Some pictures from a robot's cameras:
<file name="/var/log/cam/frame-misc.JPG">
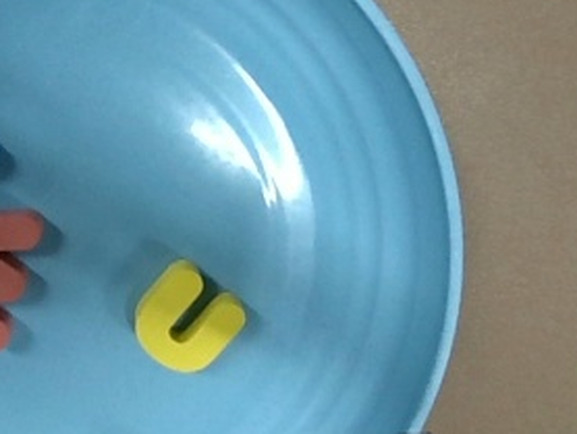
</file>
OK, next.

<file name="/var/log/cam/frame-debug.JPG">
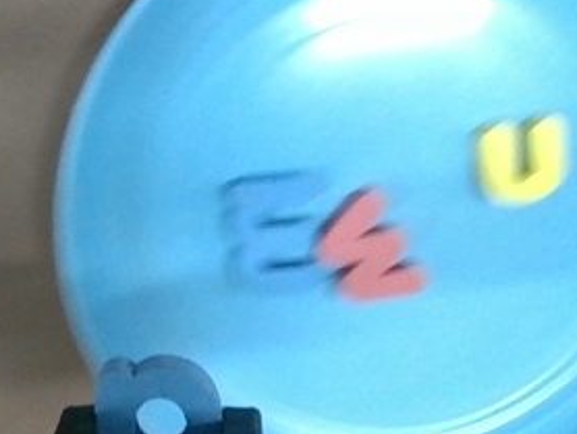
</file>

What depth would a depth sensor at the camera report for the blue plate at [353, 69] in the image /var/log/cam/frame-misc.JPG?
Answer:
about 7.4in
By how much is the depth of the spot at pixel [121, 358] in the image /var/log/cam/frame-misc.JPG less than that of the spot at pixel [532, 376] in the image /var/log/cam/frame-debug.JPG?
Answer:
2.2in
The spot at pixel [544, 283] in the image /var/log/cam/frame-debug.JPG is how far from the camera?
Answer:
about 10.0in
